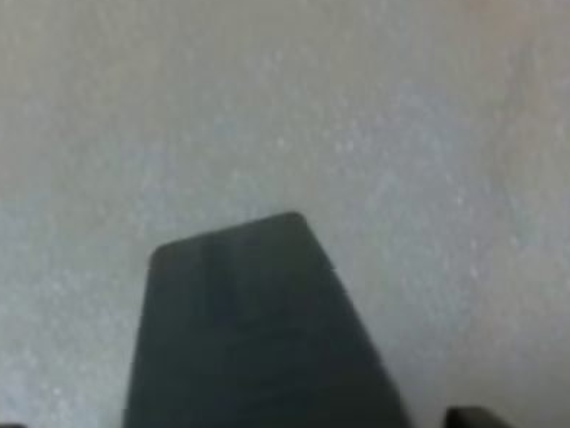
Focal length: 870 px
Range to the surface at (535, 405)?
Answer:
around 200mm
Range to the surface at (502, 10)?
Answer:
around 180mm
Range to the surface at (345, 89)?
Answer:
around 177mm
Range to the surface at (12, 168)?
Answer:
around 169mm
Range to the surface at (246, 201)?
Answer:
around 179mm
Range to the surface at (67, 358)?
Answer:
around 179mm
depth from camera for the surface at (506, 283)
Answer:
around 192mm
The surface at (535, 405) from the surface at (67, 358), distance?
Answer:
around 104mm
